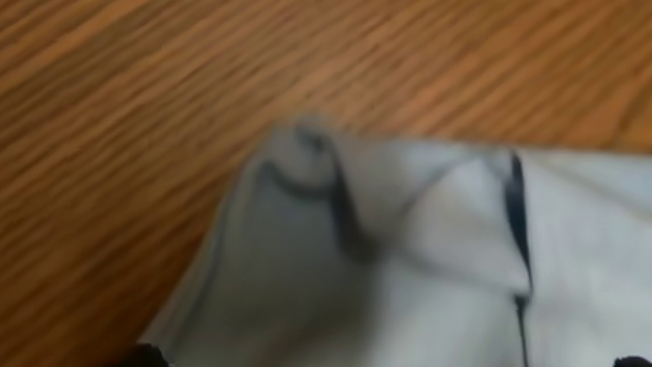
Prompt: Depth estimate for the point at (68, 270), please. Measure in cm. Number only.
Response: 13.5

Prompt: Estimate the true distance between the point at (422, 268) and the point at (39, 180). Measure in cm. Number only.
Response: 9.4

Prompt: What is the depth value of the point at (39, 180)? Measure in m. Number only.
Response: 0.137

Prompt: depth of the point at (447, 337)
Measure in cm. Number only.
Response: 13.7

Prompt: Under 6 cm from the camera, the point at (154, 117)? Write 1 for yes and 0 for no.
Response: 0

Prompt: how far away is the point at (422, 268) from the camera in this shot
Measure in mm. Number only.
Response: 138

